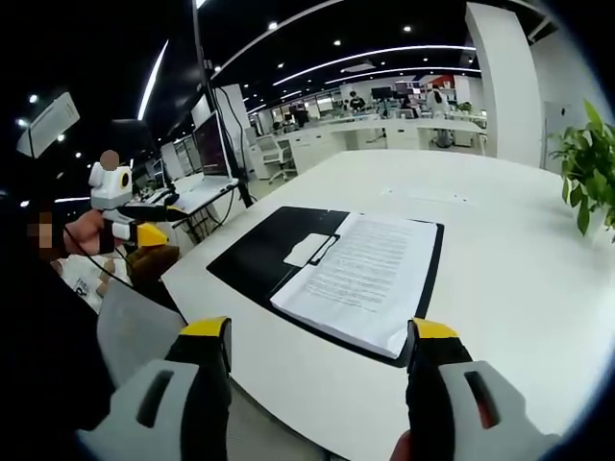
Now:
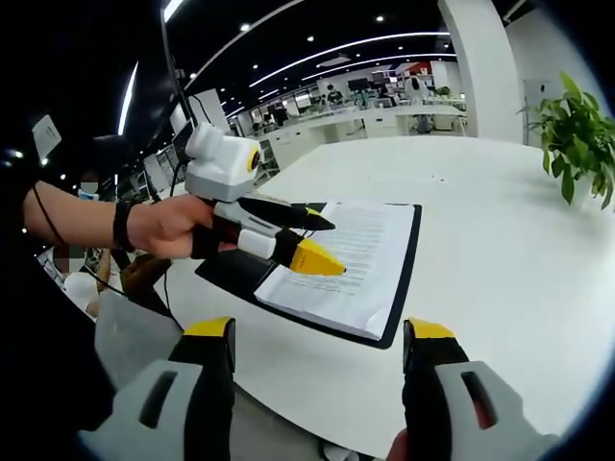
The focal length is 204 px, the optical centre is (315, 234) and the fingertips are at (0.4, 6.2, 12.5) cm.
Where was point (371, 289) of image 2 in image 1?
[392, 308]
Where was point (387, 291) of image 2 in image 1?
[407, 311]
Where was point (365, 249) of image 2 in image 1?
[388, 265]
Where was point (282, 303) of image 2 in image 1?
[299, 313]
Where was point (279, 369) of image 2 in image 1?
[290, 379]
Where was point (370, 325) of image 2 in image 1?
[390, 344]
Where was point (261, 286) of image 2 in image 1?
[278, 293]
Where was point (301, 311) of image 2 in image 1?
[319, 323]
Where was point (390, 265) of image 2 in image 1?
[412, 284]
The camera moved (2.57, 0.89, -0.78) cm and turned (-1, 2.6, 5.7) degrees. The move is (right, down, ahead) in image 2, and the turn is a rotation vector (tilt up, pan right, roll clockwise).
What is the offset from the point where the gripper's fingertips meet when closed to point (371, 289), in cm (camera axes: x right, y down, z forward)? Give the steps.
Same point in image 1: (392, 308)
Lens distortion: too large to triangulate
Depth by eye: about 26.8 cm
Right of the camera: about 7.8 cm
Down from the camera: about 7.6 cm
From the fingertips = (right, down, depth) - fingertips = (7.8, 7.6, 26.8) - (0.4, 6.2, 12.5) = (7.4, 1.4, 14.3) cm
Between the fingers? no
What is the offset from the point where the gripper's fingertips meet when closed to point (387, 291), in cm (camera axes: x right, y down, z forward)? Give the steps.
Same point in image 1: (407, 311)
Lens distortion: too large to triangulate
Depth by eye: about 25.9 cm
Right of the camera: about 9.9 cm
Down from the camera: about 7.8 cm
From the fingertips = (right, down, depth) - fingertips = (9.9, 7.8, 25.9) - (0.4, 6.2, 12.5) = (9.5, 1.6, 13.4) cm
Between the fingers? no
